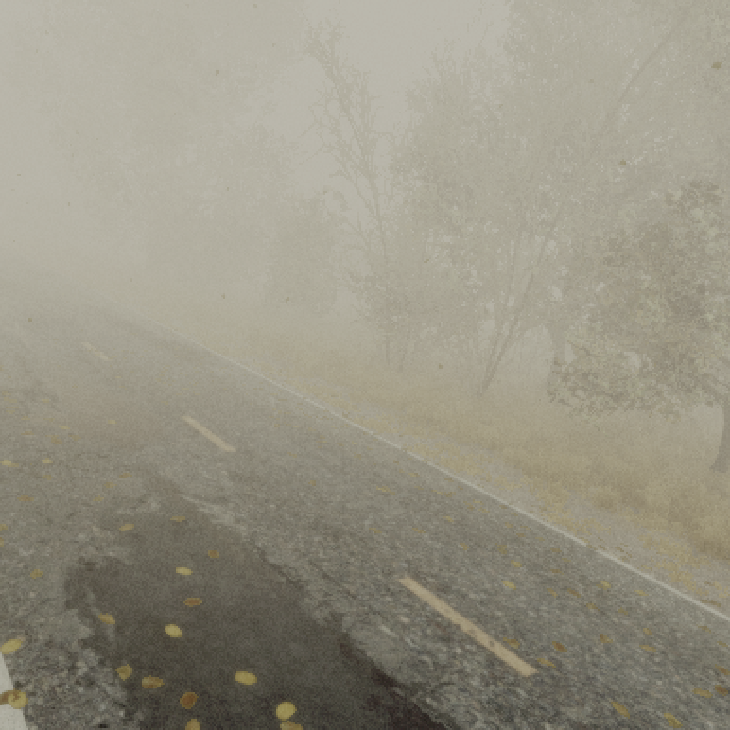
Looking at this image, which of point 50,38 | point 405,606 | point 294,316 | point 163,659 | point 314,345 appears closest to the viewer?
point 163,659

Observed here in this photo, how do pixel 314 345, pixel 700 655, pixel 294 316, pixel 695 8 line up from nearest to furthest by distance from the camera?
1. pixel 700 655
2. pixel 695 8
3. pixel 314 345
4. pixel 294 316

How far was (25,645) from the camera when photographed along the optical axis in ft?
13.2

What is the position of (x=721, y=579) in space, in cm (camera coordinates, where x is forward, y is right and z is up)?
(882, 502, -307)

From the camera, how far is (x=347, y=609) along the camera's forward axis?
527 cm

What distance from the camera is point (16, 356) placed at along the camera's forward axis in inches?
427

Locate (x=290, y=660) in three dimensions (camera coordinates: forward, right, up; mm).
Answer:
(4450, -574, -2253)

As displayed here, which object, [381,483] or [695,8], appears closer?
[381,483]

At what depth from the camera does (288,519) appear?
677 centimetres

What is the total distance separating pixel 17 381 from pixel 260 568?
20.8 ft

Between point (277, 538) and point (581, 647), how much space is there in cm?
309

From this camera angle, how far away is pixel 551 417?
1639cm

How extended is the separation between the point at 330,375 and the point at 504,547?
9150 millimetres

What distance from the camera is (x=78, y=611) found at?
176 inches

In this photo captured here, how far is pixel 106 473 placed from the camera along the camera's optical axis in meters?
6.89

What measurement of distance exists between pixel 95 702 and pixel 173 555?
6.13 ft

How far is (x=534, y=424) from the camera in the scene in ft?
48.9

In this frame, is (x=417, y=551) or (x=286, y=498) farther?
(x=286, y=498)

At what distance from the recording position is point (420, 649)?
4956 millimetres

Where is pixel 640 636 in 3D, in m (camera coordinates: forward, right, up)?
(6.12, 2.72, -2.73)

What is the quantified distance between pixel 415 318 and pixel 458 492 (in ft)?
33.6

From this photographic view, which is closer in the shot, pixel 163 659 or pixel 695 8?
pixel 163 659

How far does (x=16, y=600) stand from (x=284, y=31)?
33.6 meters
